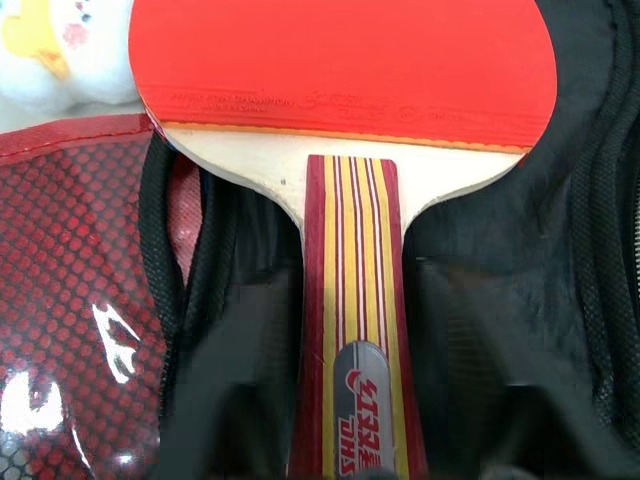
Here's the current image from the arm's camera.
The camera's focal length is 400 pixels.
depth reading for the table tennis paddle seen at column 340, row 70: 11.7 centimeters
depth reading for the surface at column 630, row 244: 12.0 centimeters
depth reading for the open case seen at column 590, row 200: 12.8 centimeters
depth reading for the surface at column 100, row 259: 11.4 centimeters
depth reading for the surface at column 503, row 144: 11.6 centimeters
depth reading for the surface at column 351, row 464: 7.0 centimeters
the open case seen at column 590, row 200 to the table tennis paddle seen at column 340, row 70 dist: 9.2 centimeters
